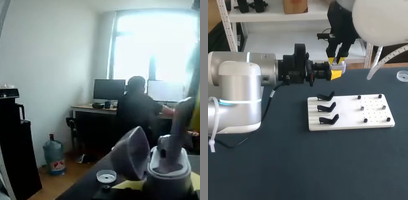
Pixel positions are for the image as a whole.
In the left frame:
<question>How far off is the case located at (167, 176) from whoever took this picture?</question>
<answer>Depth: 75 mm.</answer>
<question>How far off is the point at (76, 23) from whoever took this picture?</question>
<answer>Depth: 2564 mm.</answer>
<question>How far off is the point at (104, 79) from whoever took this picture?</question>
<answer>Depth: 2829 mm.</answer>
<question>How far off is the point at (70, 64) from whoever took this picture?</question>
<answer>Depth: 2592 mm.</answer>
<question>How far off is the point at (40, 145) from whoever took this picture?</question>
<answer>Depth: 2138 mm.</answer>
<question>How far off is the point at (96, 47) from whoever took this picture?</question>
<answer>Depth: 3132 mm.</answer>
